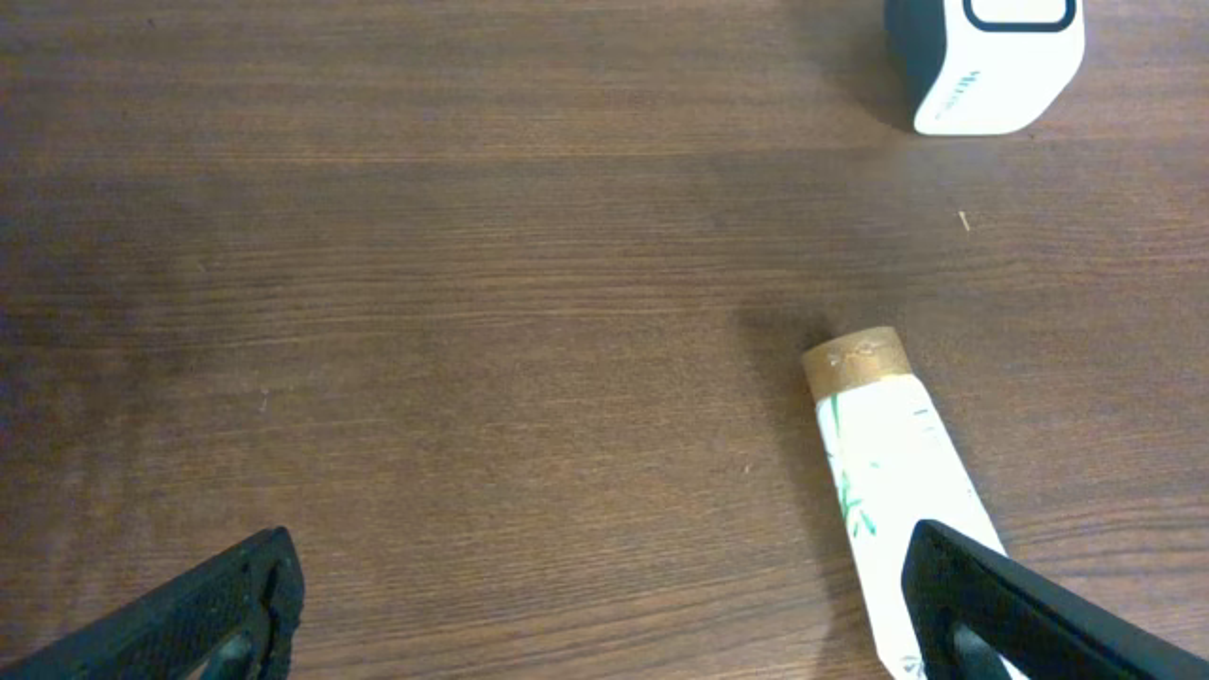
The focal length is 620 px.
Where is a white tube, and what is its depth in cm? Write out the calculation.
Pixel: (900, 475)
Edges: (842, 517), (972, 483)
Size in the image = √((972 - 842)² + (517 - 483)²) = 134 px
Actual size ≈ 6.1 cm
Distance = focal length × actual size / size in the image = 620 × 6.1 / 134 = 28.2 cm
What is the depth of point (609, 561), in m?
0.29
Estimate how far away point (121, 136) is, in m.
0.35
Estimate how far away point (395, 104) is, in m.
0.37
